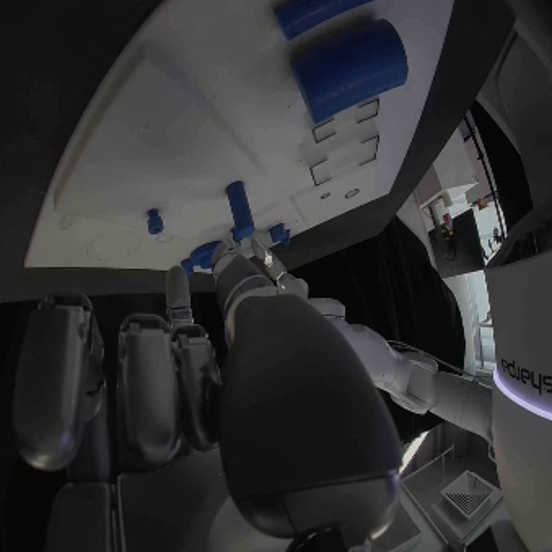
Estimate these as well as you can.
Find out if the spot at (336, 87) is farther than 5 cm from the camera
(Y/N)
Y.

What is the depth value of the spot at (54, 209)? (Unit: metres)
I'd estimate 0.094 m.

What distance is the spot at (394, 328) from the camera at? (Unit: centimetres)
Around 143.1 cm.

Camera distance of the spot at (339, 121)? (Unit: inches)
It's 6.1 in away.

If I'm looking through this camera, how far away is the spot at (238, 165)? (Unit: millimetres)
It's 163 mm away.

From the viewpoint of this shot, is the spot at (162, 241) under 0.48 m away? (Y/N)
Y.

